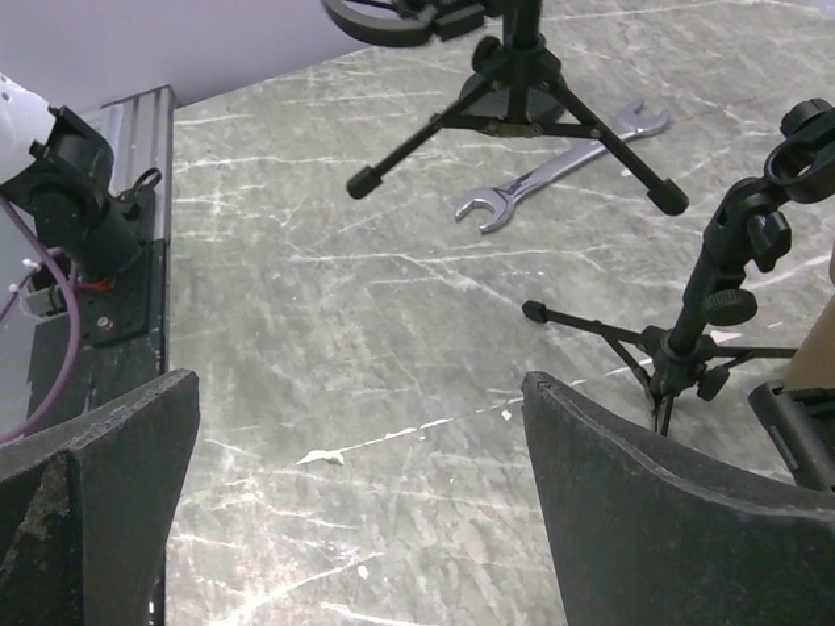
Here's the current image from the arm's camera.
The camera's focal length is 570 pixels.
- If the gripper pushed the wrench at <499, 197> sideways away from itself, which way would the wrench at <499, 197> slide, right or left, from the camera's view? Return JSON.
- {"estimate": "right"}
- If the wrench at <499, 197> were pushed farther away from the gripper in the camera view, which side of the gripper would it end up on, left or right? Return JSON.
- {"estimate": "right"}
